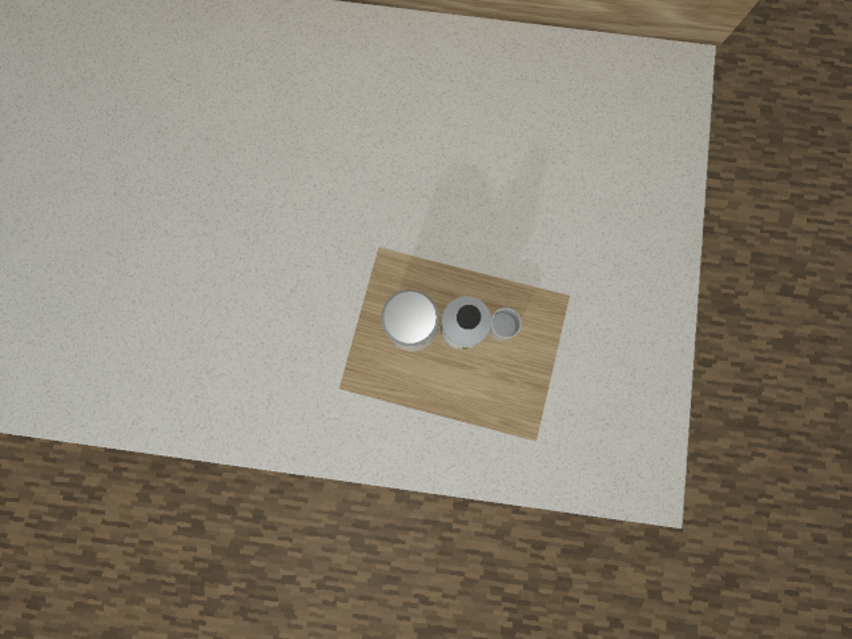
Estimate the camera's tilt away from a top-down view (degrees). 7
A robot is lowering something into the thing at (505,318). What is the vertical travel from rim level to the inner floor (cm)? 3.7
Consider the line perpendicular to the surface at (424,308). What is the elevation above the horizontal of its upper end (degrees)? 89
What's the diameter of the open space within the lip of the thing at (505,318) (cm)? 3.9
